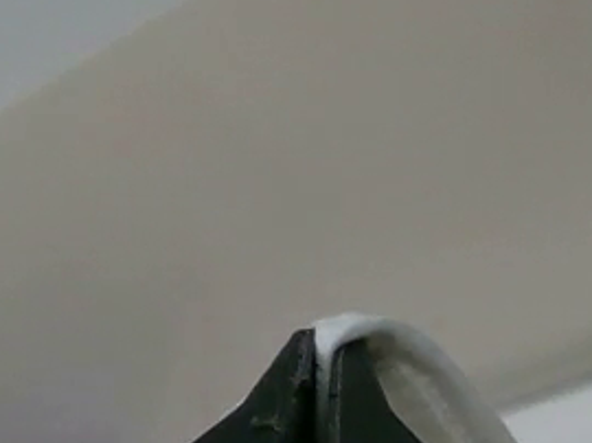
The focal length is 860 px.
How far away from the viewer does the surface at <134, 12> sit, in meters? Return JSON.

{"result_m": 0.833}

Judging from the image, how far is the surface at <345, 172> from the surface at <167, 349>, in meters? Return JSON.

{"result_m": 0.314}

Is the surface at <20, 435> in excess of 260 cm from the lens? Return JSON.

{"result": false}

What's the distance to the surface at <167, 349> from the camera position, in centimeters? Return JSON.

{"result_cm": 99.3}

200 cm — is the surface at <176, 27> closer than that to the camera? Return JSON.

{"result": true}

